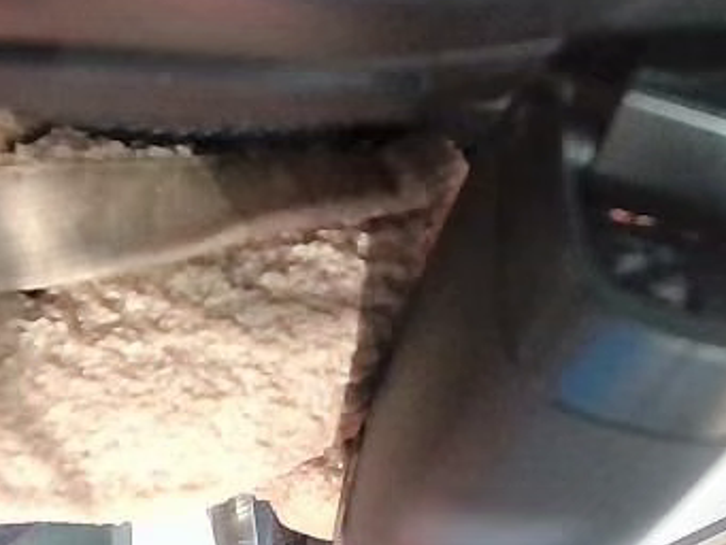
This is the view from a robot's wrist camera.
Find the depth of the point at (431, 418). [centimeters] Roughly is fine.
Approx. 7 cm.

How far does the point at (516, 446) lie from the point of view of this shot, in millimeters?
Approx. 68 mm.

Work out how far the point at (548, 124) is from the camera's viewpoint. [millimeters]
Approx. 59 mm.

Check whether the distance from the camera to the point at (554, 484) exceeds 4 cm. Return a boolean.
True

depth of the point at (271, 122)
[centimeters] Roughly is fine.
Approx. 7 cm.

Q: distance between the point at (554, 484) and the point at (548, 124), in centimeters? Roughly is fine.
Approx. 4 cm.

